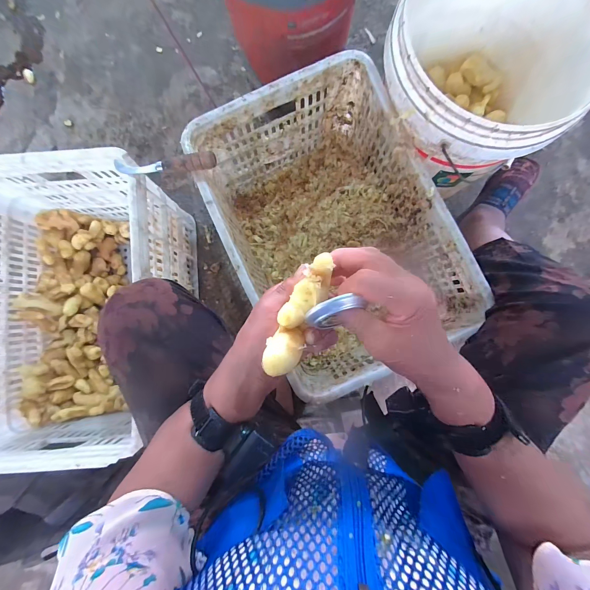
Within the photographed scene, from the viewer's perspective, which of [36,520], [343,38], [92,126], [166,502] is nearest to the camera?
[166,502]

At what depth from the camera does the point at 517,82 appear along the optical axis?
50.7 centimetres

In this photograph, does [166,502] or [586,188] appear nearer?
[166,502]

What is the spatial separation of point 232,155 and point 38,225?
1.593ft

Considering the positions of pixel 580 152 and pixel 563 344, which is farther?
pixel 580 152

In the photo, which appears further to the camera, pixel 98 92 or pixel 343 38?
pixel 98 92

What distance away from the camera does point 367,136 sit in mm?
536

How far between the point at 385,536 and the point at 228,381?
19.5 centimetres

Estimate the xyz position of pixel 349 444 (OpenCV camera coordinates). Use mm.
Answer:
(79, 216, 380)

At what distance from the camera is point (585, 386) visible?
0.30m

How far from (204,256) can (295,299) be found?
556 mm

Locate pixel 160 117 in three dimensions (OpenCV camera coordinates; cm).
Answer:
(-38.0, -49.9, 74.3)

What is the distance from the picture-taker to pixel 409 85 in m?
0.38

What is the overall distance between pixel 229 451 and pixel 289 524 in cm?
9.9

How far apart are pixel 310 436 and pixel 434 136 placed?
0.47m

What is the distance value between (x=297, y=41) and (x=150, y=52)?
516mm

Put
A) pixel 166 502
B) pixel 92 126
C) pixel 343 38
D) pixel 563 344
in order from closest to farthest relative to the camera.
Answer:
pixel 166 502, pixel 563 344, pixel 343 38, pixel 92 126

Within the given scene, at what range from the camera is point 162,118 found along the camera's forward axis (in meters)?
0.74

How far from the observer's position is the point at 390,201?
22.50 inches

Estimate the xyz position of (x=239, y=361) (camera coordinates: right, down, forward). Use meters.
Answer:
(-0.060, 0.072, 0.287)

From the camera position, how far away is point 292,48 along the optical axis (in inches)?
20.91

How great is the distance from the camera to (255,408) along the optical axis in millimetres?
296

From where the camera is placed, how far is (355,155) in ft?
2.01
